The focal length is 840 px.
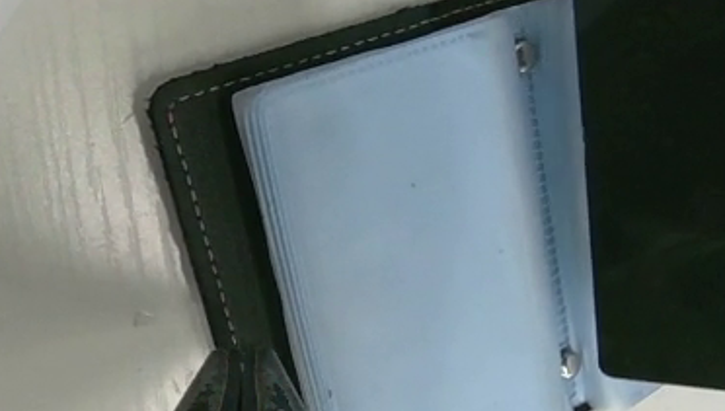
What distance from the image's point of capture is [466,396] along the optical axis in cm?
18.1

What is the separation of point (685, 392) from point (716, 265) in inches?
3.26

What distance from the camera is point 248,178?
153mm

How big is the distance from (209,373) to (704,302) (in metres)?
0.096

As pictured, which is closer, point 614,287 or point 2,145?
point 2,145

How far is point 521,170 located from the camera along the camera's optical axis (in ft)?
0.586

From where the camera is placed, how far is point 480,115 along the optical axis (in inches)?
6.78

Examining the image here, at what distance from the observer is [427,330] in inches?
6.83

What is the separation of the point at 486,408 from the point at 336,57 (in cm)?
8.2

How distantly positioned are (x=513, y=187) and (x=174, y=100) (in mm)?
72

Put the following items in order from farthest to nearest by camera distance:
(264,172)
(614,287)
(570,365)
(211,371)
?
(570,365)
(614,287)
(264,172)
(211,371)

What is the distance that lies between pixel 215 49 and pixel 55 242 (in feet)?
0.148

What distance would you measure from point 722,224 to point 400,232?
57 millimetres

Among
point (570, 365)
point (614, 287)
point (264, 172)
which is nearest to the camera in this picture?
point (264, 172)

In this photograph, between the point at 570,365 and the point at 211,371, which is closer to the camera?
the point at 211,371

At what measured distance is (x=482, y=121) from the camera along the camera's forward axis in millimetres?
172

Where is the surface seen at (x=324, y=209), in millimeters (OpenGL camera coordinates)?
(-7, -1, -158)

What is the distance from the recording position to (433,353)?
175 millimetres

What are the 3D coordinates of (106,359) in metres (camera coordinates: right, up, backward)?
(-0.048, -0.029, -0.150)

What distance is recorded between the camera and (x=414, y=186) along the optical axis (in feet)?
0.549

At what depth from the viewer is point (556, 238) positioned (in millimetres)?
189

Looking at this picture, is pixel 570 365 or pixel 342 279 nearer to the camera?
pixel 342 279

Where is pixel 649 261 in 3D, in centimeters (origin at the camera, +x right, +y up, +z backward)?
(5.4, -1.1, -16.8)
